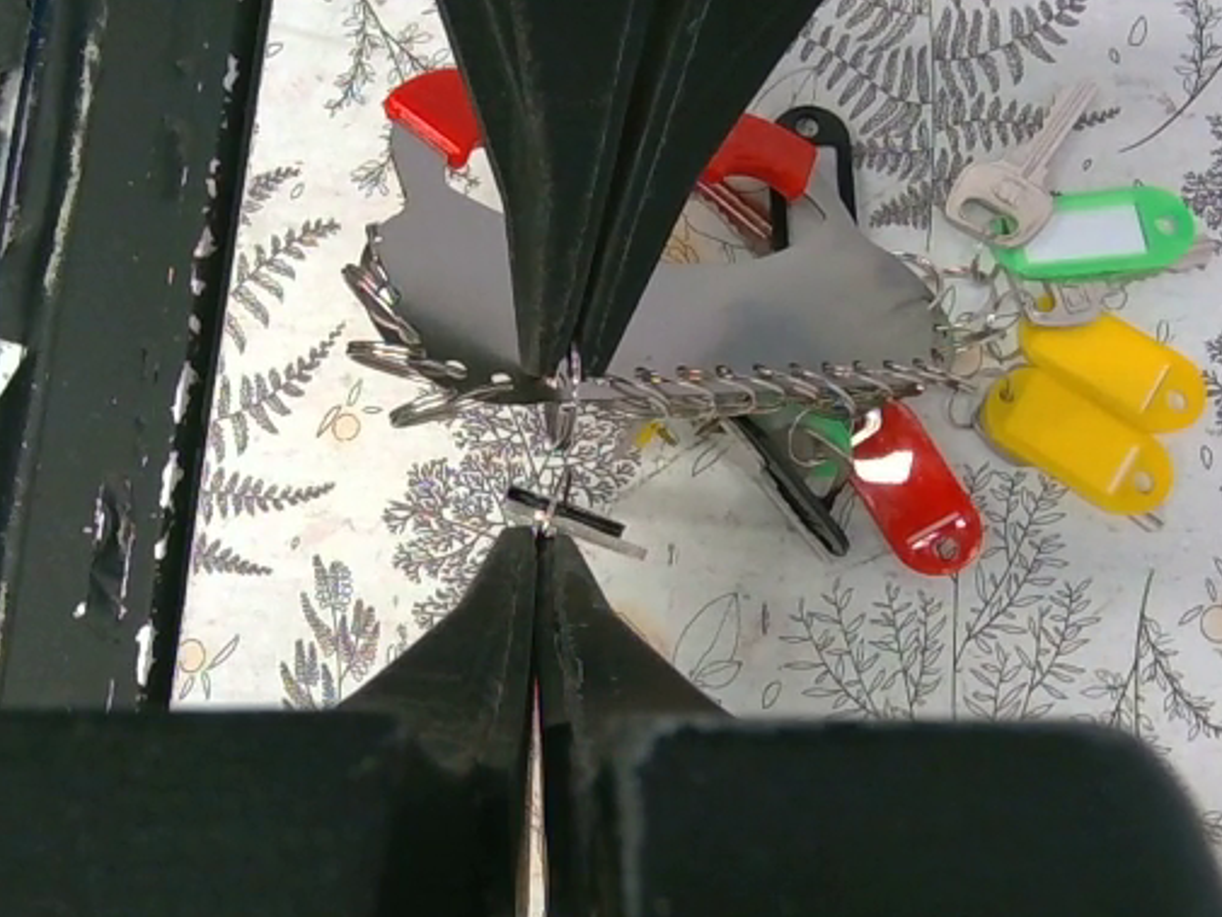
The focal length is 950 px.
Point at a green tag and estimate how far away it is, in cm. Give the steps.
Position in the image: (1128, 228)
Edges: (1030, 240), (1197, 223)
Size in the image = √((1197 - 1030)² + (240 - 223)²) = 168 px
Actual size ≈ 4.0 cm
Distance from the camera = focal length × actual size / size in the image = 950 × 4.0 / 168 = 22.6 cm
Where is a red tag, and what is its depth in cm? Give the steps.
Position in the image: (908, 487)
Edges: (865, 419), (960, 568)
Size in the image = √((960 - 865)² + (568 - 419)²) = 177 px
Actual size ≈ 4.4 cm
Distance from the camera = focal length × actual size / size in the image = 950 × 4.4 / 177 = 23.6 cm
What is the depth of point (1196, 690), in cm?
22.8
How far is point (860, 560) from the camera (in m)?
0.24
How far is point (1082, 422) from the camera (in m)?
0.23
